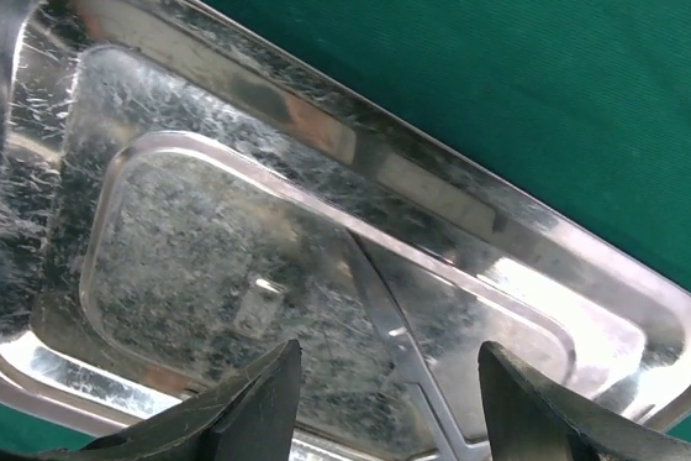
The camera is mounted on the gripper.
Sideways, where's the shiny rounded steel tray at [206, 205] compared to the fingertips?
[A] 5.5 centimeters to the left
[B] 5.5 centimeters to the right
[A]
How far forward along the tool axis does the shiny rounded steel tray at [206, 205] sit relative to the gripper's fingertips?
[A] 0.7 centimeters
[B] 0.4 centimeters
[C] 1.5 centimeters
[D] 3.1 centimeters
[D]
